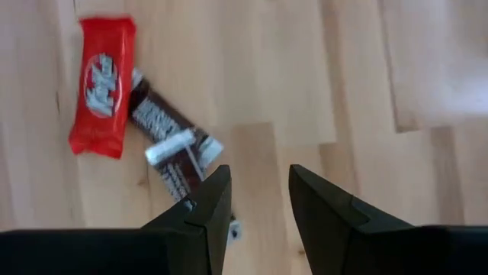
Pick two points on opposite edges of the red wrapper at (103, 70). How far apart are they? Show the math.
Real size ≈ 8.3 cm
Endpoints: (96, 152), (109, 18)
Size in the image = √((109 - 96)² + (152 - 18)²) = 135 px
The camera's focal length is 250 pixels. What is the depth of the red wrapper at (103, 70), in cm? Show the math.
Depth = focal length · real size / size in the image = 250 · 8.3 / 135 = 15.4 cm
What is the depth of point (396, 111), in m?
0.17
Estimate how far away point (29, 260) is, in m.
0.04
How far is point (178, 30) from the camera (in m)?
0.17
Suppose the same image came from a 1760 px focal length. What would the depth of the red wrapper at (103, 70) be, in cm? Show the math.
Depth = focal length · real size / size in the image = 1760 · 8.3 / 135 = 108.2 cm
